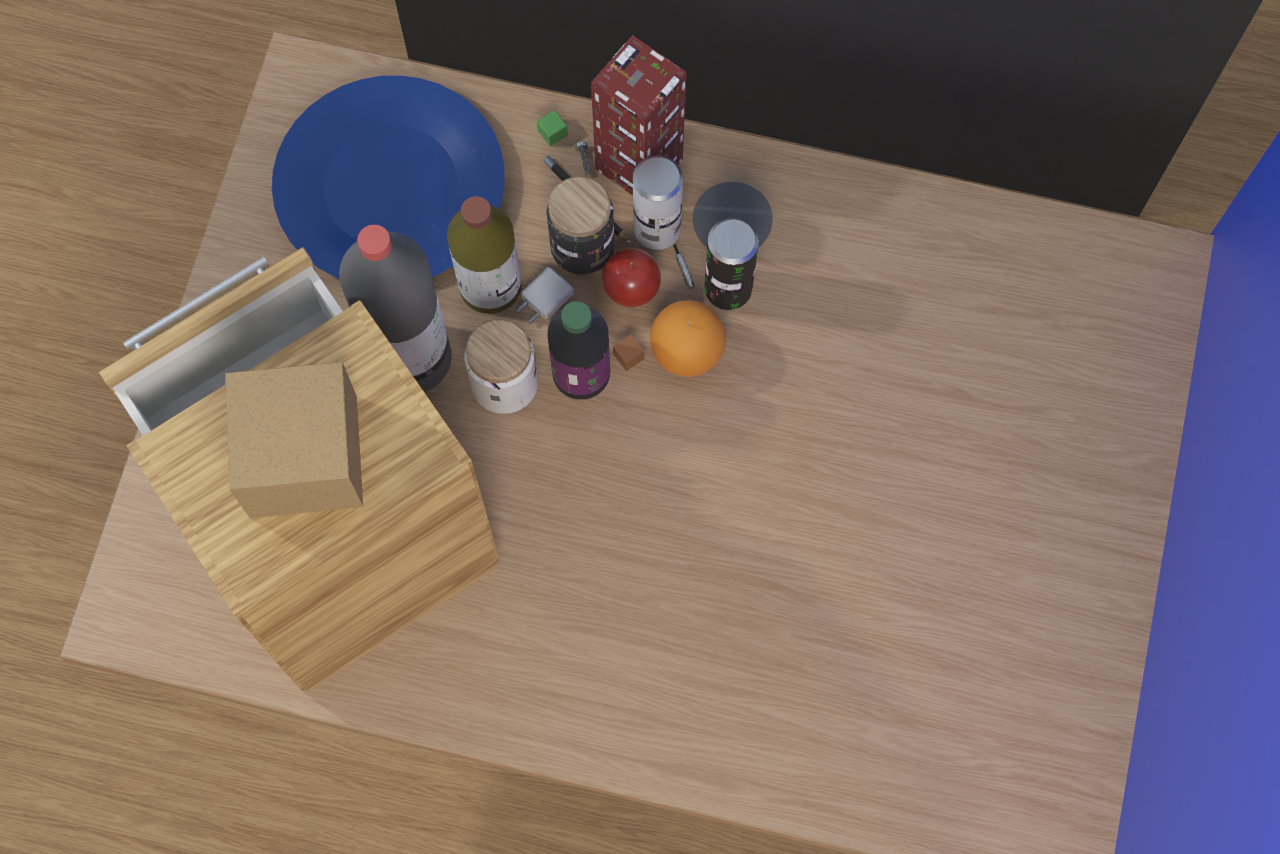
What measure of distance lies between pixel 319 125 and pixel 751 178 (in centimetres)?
49.1

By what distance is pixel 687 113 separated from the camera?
2.903 m

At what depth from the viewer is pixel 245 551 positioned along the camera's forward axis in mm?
1680

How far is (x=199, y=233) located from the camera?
2.863m

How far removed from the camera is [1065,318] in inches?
83.56

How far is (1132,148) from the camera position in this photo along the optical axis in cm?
268.6

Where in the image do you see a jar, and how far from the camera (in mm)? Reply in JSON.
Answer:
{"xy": [501, 366], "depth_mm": 1992}

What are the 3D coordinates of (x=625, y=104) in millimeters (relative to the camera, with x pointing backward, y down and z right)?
(-1981, -330, -15)

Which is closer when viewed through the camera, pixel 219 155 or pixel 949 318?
pixel 949 318

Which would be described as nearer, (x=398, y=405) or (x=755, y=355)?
(x=398, y=405)

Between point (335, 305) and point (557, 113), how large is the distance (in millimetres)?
497

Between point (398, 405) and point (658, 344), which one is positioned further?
point (658, 344)

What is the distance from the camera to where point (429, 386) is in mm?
2088

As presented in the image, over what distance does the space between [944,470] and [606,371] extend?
0.376 m

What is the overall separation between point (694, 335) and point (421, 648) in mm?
434

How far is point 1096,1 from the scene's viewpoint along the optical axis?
2376 mm

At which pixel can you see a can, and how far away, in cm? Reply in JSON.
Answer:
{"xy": [657, 202], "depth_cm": 202.9}

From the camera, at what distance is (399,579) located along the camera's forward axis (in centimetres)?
185.8

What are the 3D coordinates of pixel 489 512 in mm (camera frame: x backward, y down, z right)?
(-2053, 91, -160)
